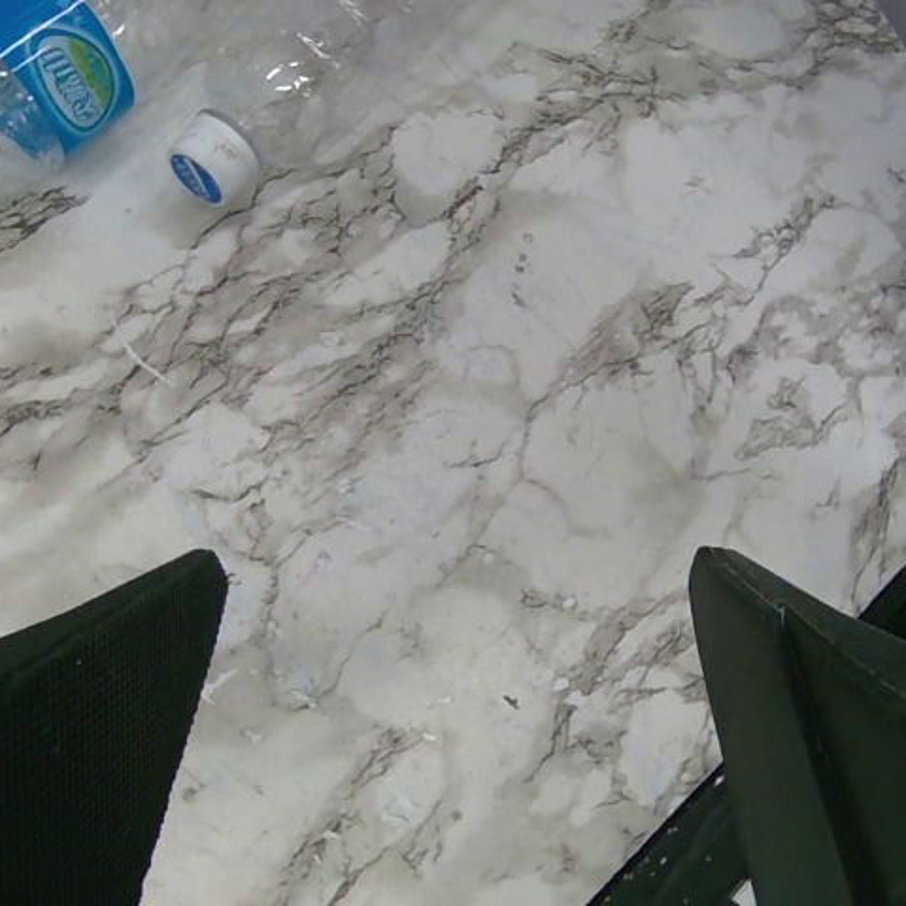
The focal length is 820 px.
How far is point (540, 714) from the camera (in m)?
0.37
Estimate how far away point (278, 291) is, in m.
0.37
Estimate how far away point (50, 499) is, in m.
0.32
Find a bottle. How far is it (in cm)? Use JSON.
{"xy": [0, 80], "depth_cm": 28.5}
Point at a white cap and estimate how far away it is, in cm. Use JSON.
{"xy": [212, 151], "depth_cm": 32.2}
